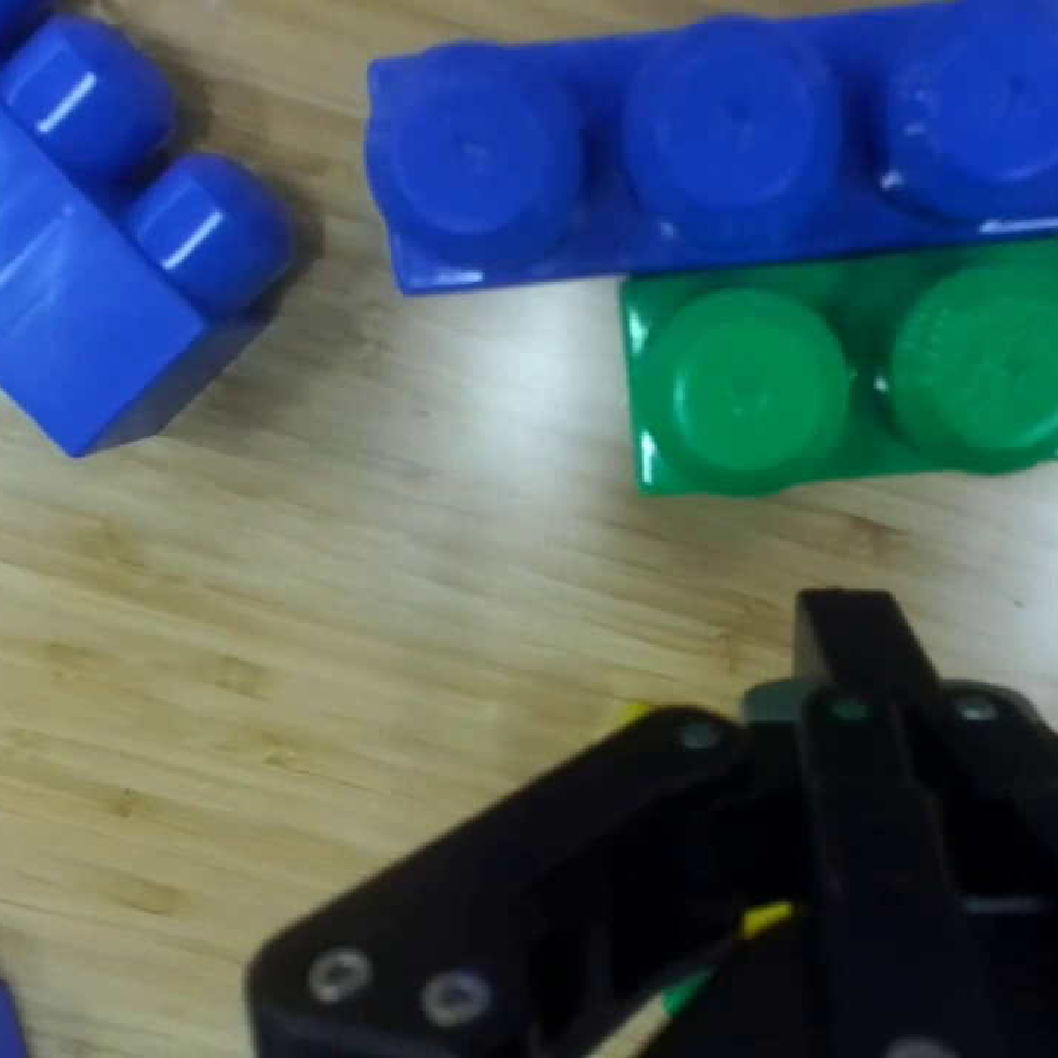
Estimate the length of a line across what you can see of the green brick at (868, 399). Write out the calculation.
Real size: about 2.8 cm
Endpoints: (856, 260), (876, 476)
Apparent size = sqrt((876 - 856)^2 + (476 - 260)^2) = 217 px
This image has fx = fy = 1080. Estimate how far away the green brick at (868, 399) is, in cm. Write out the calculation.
Distance from the camera = focal length * real size / apparent size = 1080 * 2.8 / 217 = 13.9 cm
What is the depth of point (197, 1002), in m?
0.264
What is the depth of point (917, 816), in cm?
9.9
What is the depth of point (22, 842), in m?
0.255
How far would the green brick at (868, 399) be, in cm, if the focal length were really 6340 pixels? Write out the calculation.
Distance from the camera = focal length * real size / apparent size = 6340 * 2.8 / 217 = 81.8 cm
